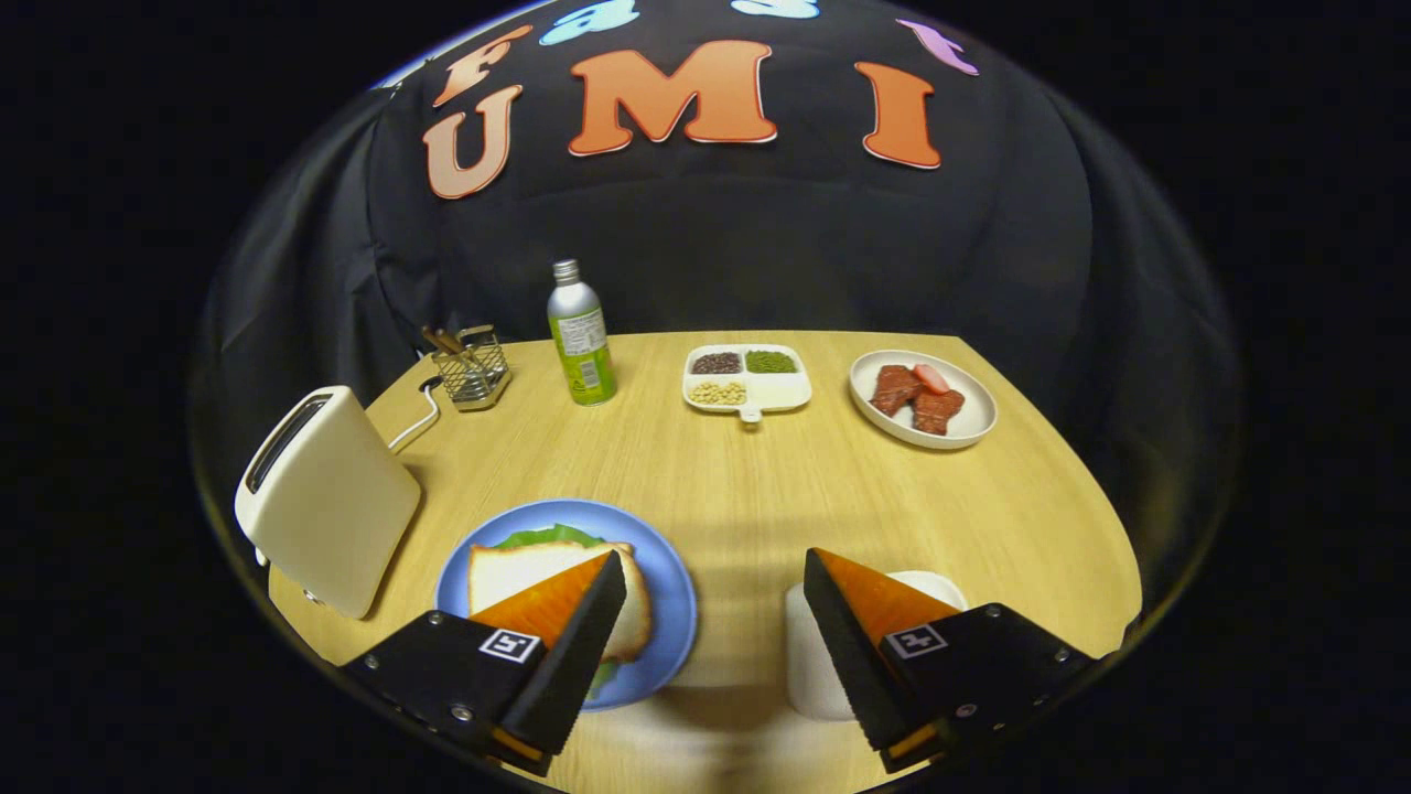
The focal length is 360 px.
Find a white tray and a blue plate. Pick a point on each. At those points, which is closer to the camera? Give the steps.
White tray: at (776, 389), depth ≈ 44.8 cm
Blue plate: at (590, 516), depth ≈ 27.7 cm
Depths: 27.7 < 44.8
Answer: blue plate
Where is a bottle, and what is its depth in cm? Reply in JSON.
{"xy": [575, 310], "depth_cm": 36.6}
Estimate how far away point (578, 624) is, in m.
0.085
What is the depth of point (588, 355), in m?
0.402
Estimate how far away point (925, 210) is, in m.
0.485
